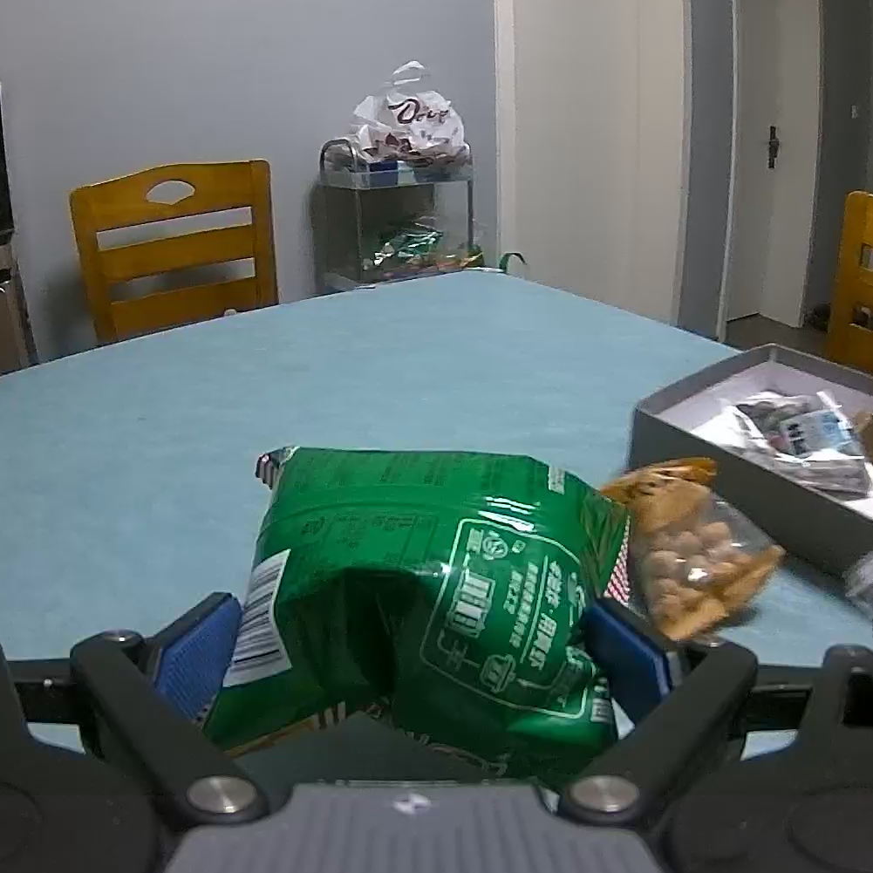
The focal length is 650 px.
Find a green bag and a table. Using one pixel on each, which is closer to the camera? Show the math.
Green bag: at (433, 591), depth ≈ 11.3 cm
Table: at (92, 479), depth ≈ 38.3 cm
Depths: 11.3 < 38.3
Closer to the camera: green bag
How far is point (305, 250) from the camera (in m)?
1.605
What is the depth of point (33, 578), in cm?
29.5
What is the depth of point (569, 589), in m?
0.122
